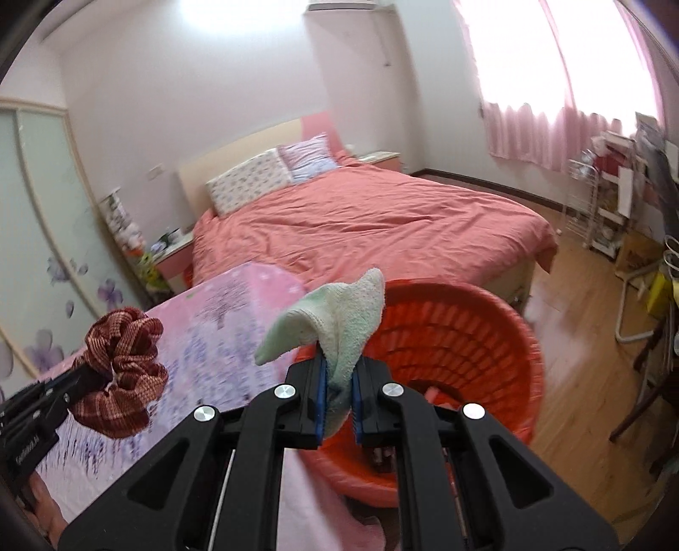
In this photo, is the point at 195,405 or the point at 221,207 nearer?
the point at 195,405

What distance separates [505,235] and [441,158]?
2.21m

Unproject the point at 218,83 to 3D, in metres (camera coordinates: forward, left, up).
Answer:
(1.611, 1.041, 1.659)

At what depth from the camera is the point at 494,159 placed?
6.461ft

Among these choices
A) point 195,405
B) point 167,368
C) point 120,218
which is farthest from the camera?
point 120,218

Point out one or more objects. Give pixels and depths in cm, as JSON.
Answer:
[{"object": "red basket", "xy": [467, 331], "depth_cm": 32.0}, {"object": "pale green cloth", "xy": [335, 322], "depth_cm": 9.5}]

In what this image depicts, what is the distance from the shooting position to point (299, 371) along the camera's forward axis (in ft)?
0.28

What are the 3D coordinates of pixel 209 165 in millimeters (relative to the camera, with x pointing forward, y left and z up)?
(1844, 1081, 916)

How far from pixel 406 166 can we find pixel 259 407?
310.3 cm

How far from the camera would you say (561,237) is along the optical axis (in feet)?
4.29

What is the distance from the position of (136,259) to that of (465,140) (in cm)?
329.7

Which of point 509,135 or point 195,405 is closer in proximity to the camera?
point 195,405

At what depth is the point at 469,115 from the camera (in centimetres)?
193.0

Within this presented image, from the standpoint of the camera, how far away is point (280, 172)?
6.453ft

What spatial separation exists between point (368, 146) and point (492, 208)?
6.304 feet

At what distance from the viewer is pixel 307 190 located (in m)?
1.77

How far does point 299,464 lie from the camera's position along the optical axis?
0.18 m

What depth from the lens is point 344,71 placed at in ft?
6.58
